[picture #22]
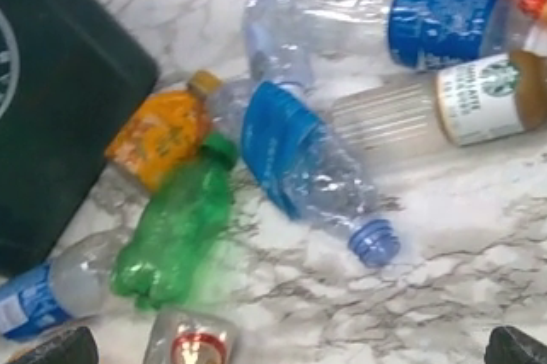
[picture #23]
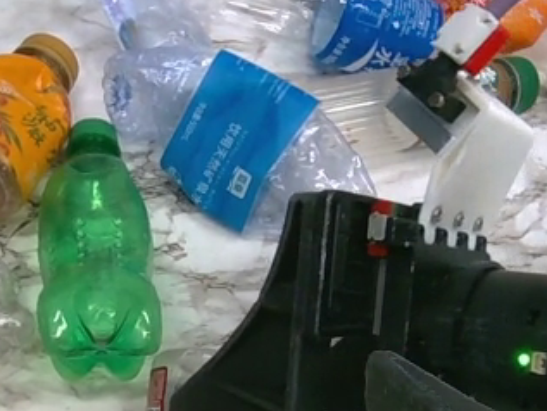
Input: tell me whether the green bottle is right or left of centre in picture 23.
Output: left
